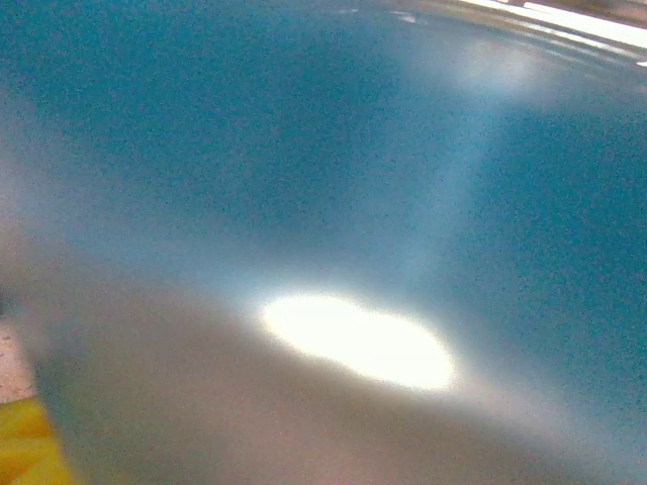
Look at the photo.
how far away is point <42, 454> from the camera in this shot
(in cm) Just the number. 5.8
